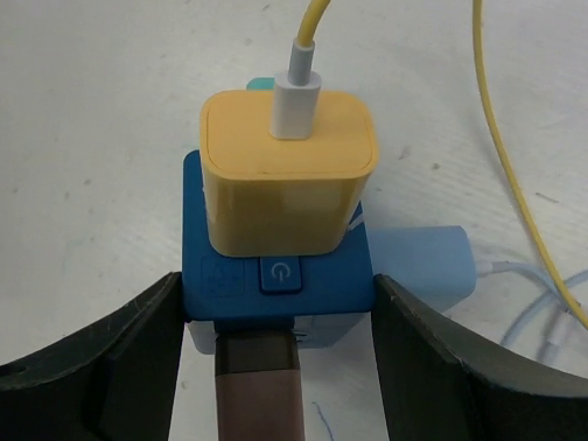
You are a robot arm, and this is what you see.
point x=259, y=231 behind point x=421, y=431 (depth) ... 30 mm
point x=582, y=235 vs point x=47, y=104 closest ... point x=582, y=235
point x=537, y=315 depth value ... 198 mm
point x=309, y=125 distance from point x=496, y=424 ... 70 mm
